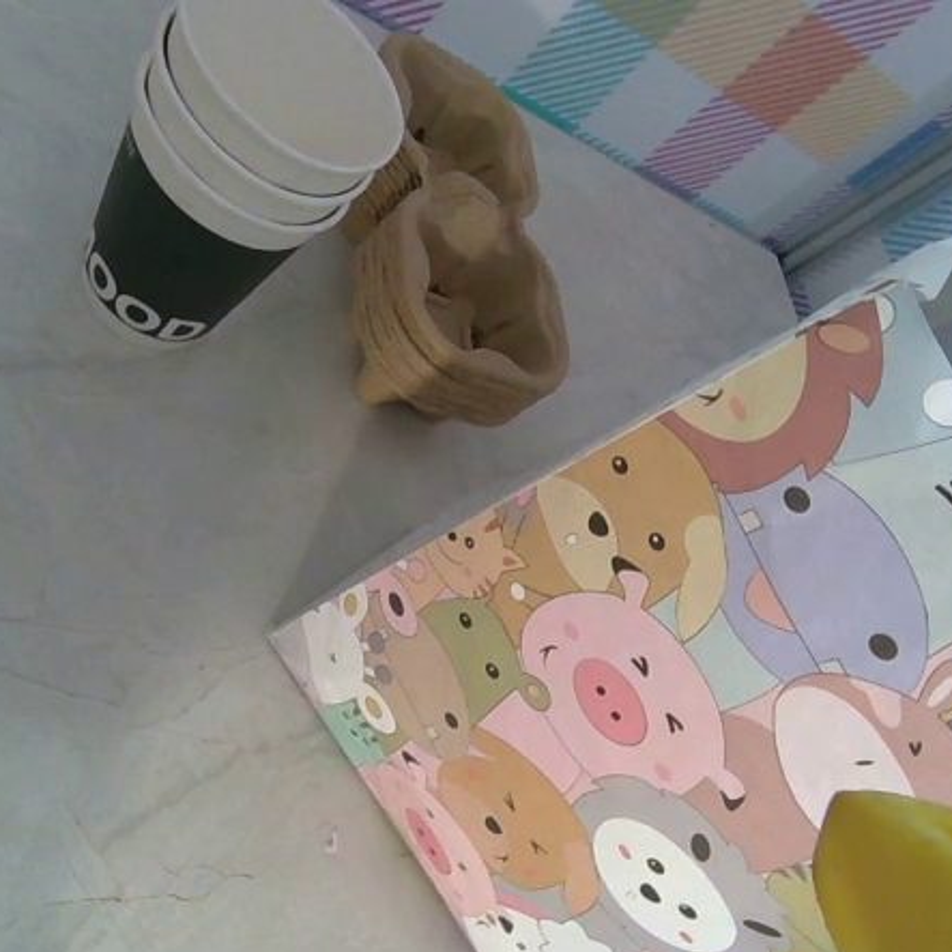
(1) If you stood in front of the camera looking at it, would the apparent white cup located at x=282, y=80 be on your right?
Solution: yes
(2) Is the apparent white cup closer to the left or right edge of the photo?
Solution: left
